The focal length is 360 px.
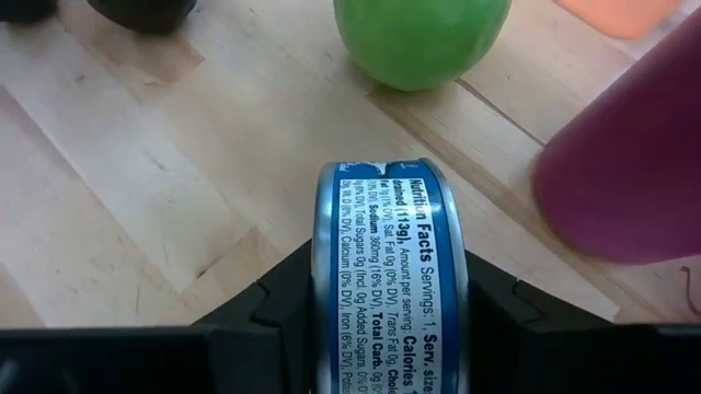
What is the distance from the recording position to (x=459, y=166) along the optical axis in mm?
179

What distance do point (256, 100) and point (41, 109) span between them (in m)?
0.113

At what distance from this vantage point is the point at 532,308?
0.209 feet

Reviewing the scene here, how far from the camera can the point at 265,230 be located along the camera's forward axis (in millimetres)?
165

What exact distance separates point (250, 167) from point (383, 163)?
0.312ft

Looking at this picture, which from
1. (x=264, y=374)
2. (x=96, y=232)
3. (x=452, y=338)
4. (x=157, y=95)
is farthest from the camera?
(x=157, y=95)

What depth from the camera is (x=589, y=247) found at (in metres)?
0.155

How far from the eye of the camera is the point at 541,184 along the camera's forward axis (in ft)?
0.546

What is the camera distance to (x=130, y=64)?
0.646 feet

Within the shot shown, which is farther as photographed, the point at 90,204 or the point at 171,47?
the point at 171,47

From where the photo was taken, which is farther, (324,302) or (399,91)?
(399,91)

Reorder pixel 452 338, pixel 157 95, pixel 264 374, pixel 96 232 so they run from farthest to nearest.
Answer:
pixel 157 95
pixel 96 232
pixel 452 338
pixel 264 374

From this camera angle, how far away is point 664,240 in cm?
12.6

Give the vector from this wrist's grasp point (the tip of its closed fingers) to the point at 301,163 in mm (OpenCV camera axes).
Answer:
(-34, -34, 68)

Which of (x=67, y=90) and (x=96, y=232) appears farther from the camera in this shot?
(x=67, y=90)

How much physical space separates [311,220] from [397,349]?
0.328ft

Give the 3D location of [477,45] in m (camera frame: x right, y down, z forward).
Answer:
(0.054, -0.063, 0.149)

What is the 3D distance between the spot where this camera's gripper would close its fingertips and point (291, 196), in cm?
7.5

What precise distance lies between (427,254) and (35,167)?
0.651 feet

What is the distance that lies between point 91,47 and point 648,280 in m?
0.311

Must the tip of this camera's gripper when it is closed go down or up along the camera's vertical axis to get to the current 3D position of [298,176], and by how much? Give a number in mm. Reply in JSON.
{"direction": "up", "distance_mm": 27}

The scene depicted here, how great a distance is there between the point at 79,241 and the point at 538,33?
0.269m

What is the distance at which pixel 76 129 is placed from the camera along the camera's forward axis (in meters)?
0.182

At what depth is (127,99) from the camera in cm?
18.9

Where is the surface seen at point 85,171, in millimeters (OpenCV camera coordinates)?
(-129, -11, 174)

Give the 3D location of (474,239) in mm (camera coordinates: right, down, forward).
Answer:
(59, 21, 166)

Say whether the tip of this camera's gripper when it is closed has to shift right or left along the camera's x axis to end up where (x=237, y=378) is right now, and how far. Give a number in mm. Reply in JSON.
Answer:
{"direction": "left", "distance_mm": 24}
